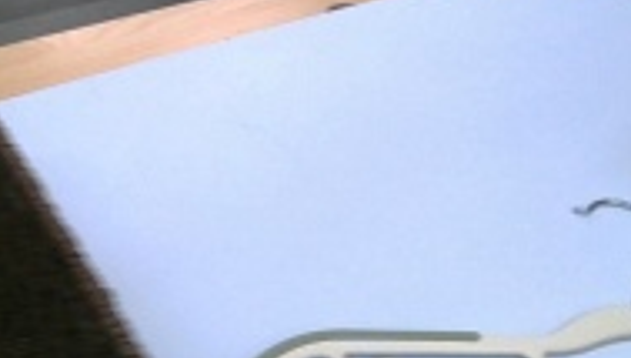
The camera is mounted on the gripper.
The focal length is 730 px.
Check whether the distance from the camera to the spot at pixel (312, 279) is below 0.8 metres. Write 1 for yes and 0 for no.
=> 1
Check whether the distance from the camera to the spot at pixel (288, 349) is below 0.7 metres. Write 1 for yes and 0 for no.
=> 1
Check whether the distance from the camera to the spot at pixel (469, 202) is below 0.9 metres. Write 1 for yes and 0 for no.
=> 1
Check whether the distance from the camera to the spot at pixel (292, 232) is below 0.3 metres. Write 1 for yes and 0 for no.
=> 0
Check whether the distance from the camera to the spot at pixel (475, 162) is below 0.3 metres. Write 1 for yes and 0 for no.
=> 0
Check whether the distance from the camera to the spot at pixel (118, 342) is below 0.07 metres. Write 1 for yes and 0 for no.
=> 0
